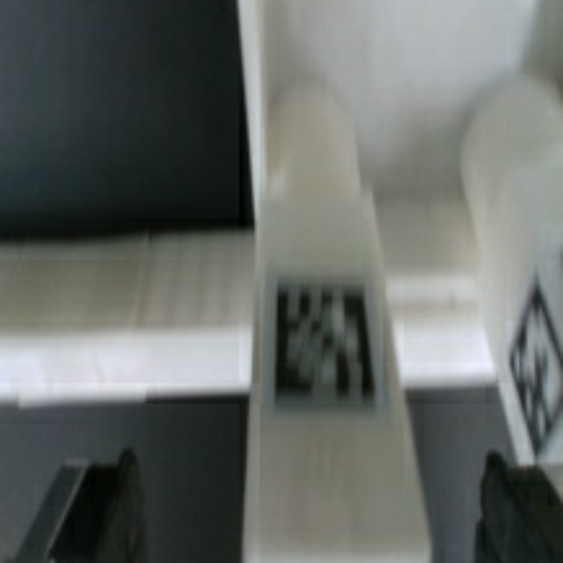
[INFO] distance from camera to pixel 494,83 (mm): 134
[INFO] pixel 358,170 depth (from camera) (mm): 148
[INFO] pixel 11,204 → pixel 358,170 length (mm): 131
[INFO] depth at pixel 11,204 (mm): 156
[INFO] sensor-to-pixel 29,440 distance (mm): 222
[INFO] pixel 248,127 distance from pixel 494,83 (mm): 83
[INFO] true distance pixel 29,440 to pixel 134,194 (mm): 126
[INFO] pixel 134,194 depth from viewpoint (mm): 154
